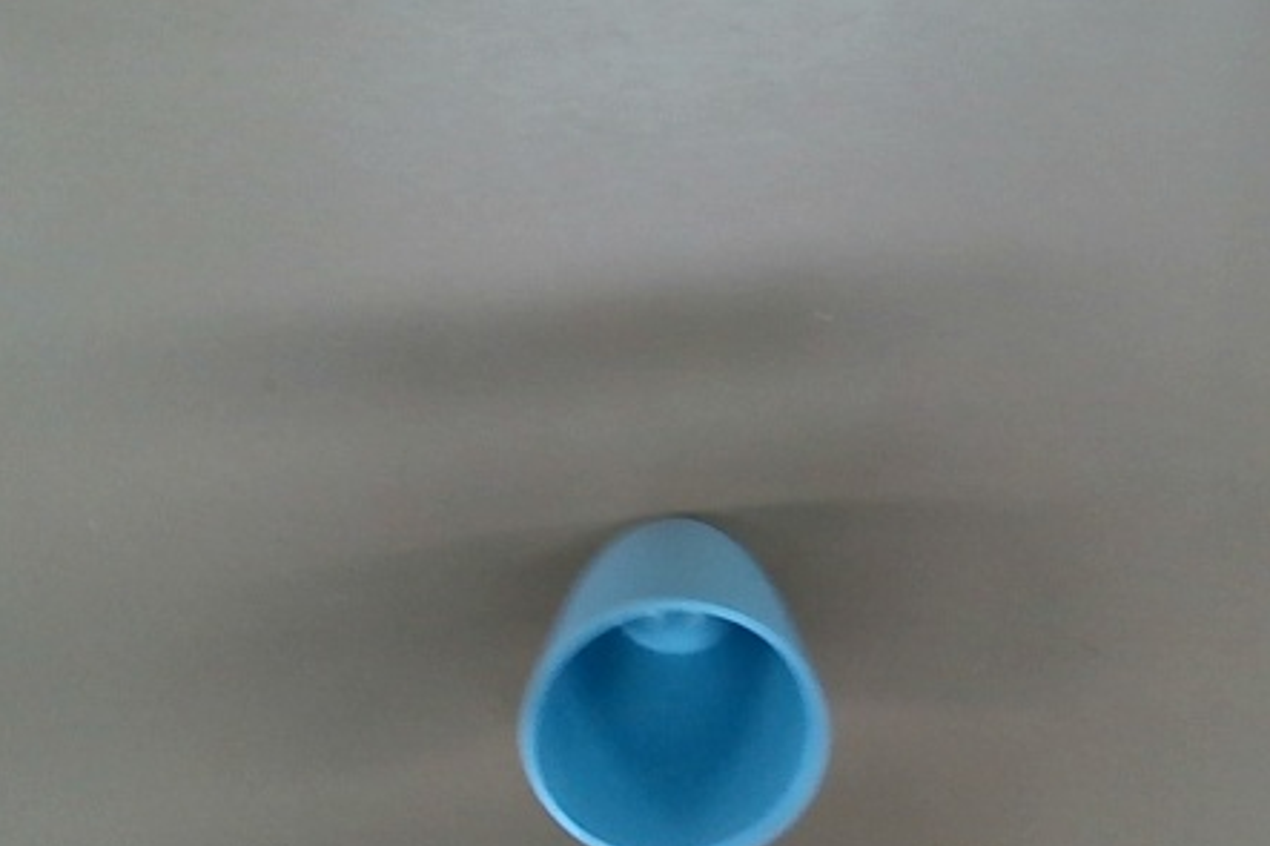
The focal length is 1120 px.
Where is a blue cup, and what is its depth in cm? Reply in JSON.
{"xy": [672, 738], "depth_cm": 35.6}
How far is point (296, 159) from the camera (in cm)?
33.5
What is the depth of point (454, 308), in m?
0.350
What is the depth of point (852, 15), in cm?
32.3
